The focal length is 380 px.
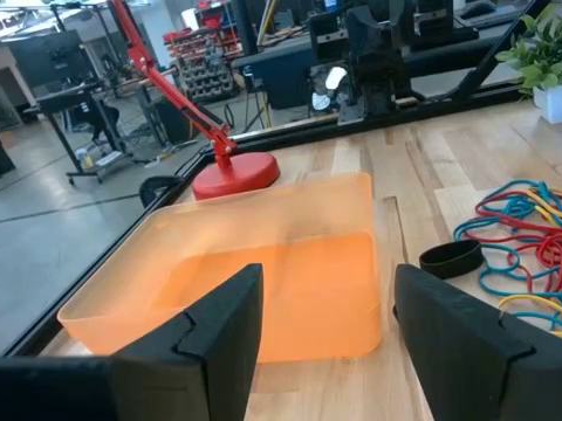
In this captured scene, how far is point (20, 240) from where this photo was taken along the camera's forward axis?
2559 millimetres

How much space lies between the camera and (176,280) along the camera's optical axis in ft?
1.156

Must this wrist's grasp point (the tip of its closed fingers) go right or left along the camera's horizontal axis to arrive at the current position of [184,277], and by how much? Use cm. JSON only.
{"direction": "left", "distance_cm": 10.3}

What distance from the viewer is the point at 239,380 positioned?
0.079 m

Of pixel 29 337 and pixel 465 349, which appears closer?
pixel 465 349

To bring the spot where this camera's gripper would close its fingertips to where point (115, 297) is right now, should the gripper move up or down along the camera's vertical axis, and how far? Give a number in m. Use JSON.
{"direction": "down", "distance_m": 0.054}

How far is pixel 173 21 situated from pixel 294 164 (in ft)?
11.313

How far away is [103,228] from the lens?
2.353 metres

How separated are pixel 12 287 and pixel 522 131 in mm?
2469

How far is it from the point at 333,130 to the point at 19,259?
98.44 inches

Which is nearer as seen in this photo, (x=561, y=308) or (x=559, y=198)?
(x=561, y=308)

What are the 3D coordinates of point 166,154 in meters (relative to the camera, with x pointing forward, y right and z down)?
(3.185, -0.944, -0.460)

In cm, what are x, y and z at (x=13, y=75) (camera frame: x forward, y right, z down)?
(384.7, -265.3, -134.2)

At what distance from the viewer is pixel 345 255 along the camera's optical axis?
12.15 inches

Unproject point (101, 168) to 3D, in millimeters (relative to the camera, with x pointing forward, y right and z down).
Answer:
(3227, -1502, -347)

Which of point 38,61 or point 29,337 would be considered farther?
point 38,61

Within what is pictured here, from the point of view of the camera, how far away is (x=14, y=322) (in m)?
1.823

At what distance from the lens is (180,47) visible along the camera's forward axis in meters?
3.421

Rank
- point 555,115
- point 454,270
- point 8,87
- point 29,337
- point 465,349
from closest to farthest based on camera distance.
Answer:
point 465,349, point 454,270, point 29,337, point 555,115, point 8,87

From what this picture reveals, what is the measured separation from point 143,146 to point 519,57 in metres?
3.431

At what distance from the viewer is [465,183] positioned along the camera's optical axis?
0.334 metres

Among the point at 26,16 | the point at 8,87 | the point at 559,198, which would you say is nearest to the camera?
the point at 559,198

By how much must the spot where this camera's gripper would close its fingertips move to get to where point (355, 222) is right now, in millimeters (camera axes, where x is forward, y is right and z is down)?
(222, 51, -9)

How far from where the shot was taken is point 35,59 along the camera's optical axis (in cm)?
313.3

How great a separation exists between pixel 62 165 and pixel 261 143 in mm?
3728

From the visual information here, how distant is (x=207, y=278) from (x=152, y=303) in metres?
0.050

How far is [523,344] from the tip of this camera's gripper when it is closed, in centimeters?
5.5
